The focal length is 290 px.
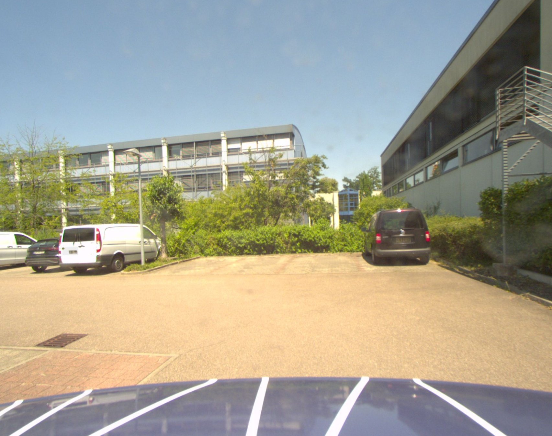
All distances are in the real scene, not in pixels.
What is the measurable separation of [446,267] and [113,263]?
11.5 m

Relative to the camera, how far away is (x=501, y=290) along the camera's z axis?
6299mm

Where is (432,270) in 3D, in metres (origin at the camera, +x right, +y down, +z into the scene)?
(4.81, 1.65, 9.28)

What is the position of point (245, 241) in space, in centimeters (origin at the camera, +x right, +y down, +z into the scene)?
(-158, 119, 1466)

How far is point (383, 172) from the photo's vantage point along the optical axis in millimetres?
37153

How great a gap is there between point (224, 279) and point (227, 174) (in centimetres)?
1872

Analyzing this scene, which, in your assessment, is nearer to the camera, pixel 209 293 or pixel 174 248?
pixel 209 293

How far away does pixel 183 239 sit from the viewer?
51.0ft

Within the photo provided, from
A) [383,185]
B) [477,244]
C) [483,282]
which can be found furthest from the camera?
[383,185]

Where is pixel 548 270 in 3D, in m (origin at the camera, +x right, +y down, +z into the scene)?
(4.91, 0.95, 5.48)

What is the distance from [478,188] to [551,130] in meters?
7.83

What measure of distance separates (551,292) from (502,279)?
3.89 ft

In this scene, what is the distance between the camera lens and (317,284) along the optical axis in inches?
317

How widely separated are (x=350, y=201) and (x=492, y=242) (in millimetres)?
64901

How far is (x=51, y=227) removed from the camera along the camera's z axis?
2133 cm

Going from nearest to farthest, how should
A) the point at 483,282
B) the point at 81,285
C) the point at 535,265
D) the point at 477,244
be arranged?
1. the point at 535,265
2. the point at 483,282
3. the point at 477,244
4. the point at 81,285

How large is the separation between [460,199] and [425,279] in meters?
8.56

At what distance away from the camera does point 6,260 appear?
13.7 m

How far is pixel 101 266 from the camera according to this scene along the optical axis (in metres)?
10.4

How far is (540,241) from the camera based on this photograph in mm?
5549

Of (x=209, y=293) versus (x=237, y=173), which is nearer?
(x=209, y=293)

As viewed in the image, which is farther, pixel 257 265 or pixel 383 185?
pixel 383 185

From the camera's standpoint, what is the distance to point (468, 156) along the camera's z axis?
569 inches
